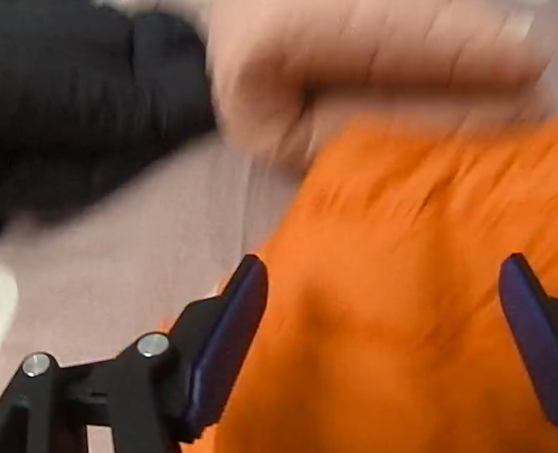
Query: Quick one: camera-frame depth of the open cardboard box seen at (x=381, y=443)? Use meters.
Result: I can't spot any open cardboard box.
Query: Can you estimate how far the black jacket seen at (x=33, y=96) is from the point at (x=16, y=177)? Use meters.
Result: Around 0.054 metres.
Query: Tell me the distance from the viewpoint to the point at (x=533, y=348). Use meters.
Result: The camera is 0.083 metres from the point at (x=533, y=348).
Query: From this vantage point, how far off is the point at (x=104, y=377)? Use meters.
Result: Its depth is about 0.083 metres.
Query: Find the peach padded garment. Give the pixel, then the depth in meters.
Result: (x=355, y=41), 0.214 metres
